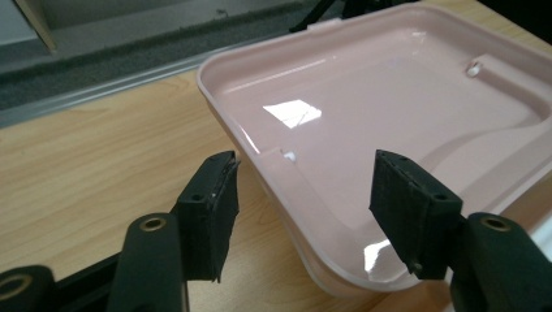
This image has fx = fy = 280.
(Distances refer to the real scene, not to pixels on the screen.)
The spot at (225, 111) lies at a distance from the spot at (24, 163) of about 7.4 inches.
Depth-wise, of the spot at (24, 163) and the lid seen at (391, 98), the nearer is the lid seen at (391, 98).
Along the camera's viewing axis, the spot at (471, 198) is 5.1 inches out.
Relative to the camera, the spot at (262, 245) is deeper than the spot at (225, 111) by 1.6 inches.
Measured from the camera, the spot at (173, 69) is 45.7 inches away.
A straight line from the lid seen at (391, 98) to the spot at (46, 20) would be 63.2 inches long.
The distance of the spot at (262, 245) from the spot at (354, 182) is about 3.9 inches.
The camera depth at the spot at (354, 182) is 5.9 inches.
